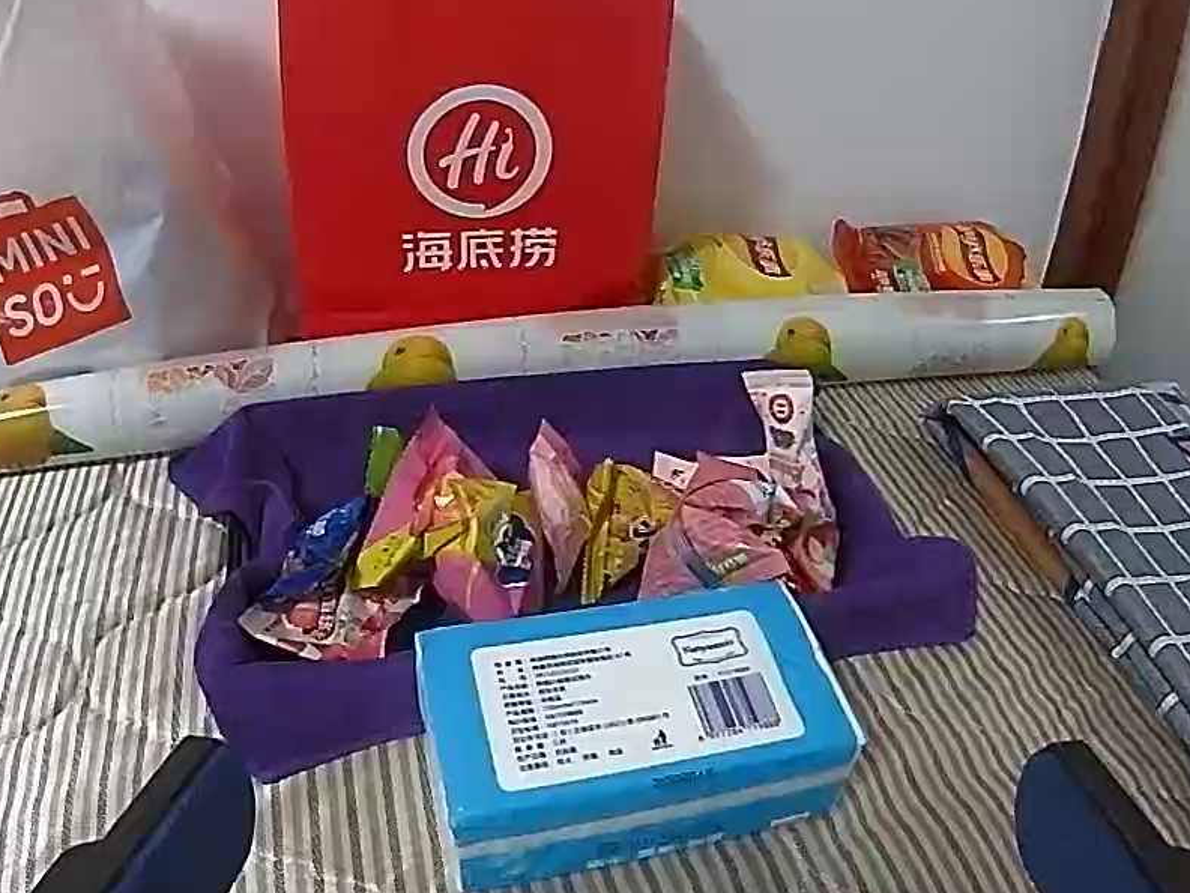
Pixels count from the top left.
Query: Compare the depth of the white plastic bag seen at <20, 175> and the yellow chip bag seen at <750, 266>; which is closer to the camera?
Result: The white plastic bag.
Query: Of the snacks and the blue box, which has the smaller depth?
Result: The blue box.
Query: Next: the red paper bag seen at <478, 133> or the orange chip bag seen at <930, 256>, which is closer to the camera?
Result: The red paper bag.
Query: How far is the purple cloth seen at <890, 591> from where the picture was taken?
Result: 42.3 cm.
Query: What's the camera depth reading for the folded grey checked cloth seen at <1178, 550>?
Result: 48.6 cm.
